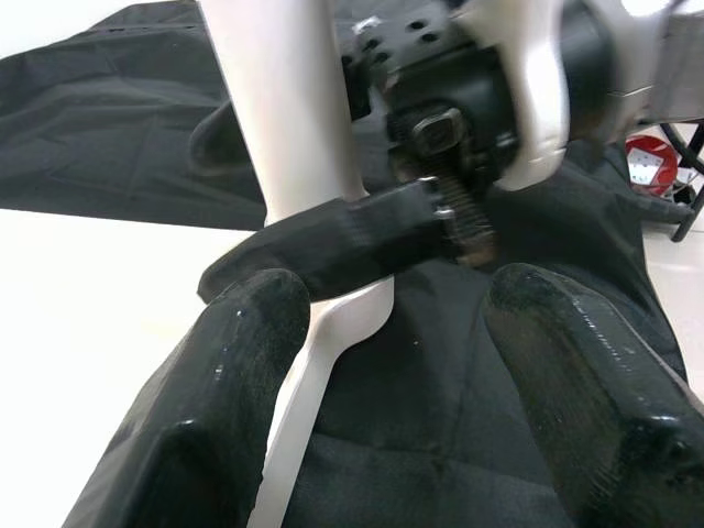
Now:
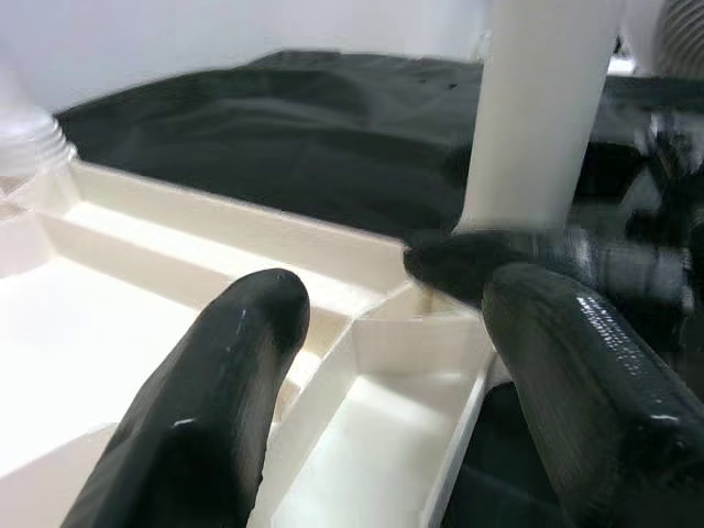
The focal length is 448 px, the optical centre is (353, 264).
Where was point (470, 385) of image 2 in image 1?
[325, 361]
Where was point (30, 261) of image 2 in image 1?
out of view
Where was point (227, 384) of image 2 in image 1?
on the gripper
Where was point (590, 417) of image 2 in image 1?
on the gripper
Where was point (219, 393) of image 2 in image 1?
on the gripper
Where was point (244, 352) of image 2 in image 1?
on the gripper
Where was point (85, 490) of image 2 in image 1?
on the gripper
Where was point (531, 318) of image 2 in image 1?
on the gripper
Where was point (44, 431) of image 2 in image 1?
out of view
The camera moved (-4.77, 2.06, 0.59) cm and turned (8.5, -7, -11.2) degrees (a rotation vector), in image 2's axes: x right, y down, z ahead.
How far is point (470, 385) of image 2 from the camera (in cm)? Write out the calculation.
Same point in image 1: (325, 361)
Lens distortion: small
Corrected for the turn = (325, 361) rotated by (-8.5, 7, 11.2) degrees = (354, 430)
Parallax in x = 354 - 470 = -116 px
Pixels from centre = 354 - 353 = 1 px
Depth = (focal length * move right - pixels from centre * move ahead) / parallax = (448 * (-4.77) - 1 * 0.59) / (-116) = (-2136.96 - 0.59) / (-116) = -2137.55 / (-116) = 18.4 cm
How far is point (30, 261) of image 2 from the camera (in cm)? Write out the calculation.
Same point in image 1: out of view, so can't triangulate
Depth: about 29.3 cm
